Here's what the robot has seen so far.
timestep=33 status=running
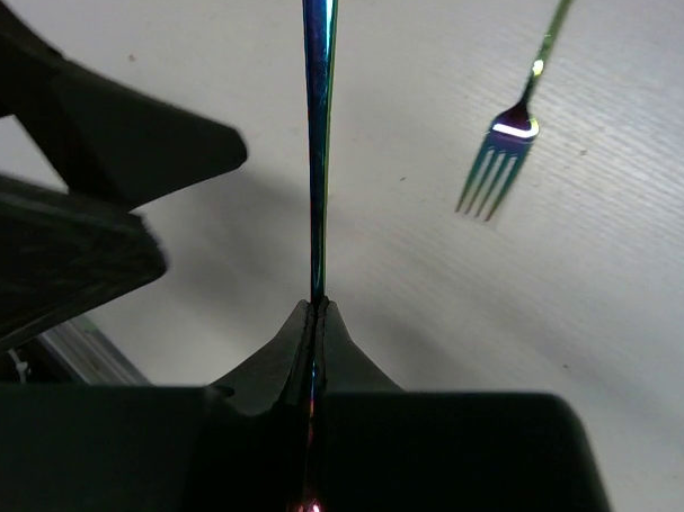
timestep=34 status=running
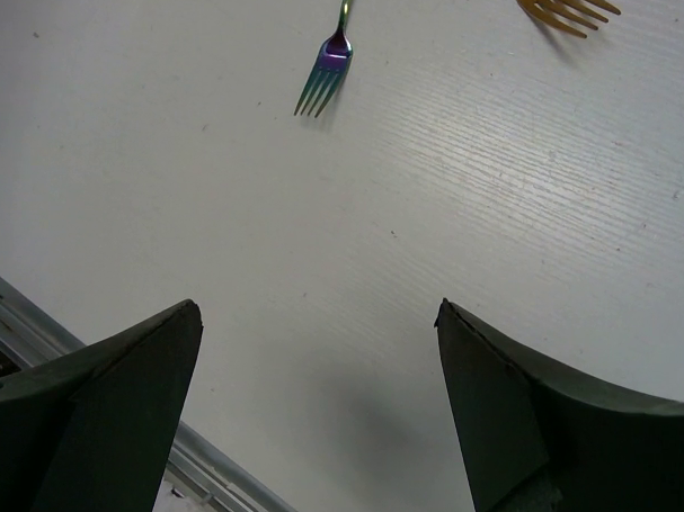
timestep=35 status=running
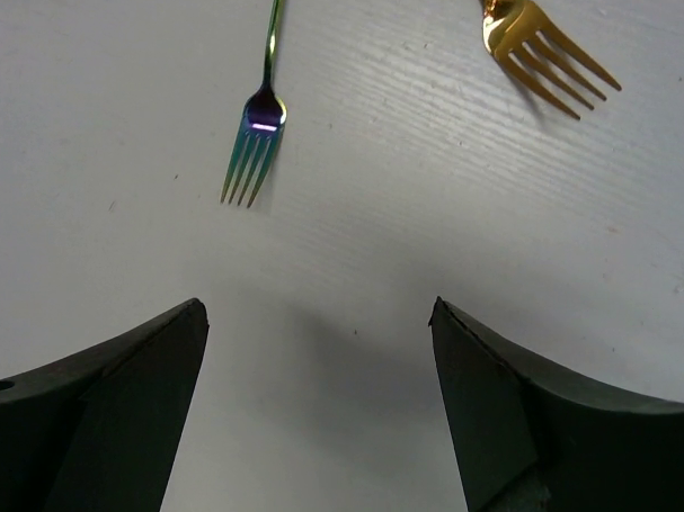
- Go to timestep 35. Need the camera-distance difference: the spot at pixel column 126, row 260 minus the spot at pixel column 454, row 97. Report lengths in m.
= 0.052
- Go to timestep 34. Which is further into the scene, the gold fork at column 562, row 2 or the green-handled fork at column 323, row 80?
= green-handled fork
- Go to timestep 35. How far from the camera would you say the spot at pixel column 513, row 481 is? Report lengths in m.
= 0.084
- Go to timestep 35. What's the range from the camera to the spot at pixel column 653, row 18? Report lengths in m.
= 0.188
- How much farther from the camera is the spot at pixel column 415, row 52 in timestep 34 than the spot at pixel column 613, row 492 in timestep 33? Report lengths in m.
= 0.056
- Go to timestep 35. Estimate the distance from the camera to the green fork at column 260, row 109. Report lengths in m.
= 0.228
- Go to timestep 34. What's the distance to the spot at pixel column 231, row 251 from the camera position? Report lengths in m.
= 0.316
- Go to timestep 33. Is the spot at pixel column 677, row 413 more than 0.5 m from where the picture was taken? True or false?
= false
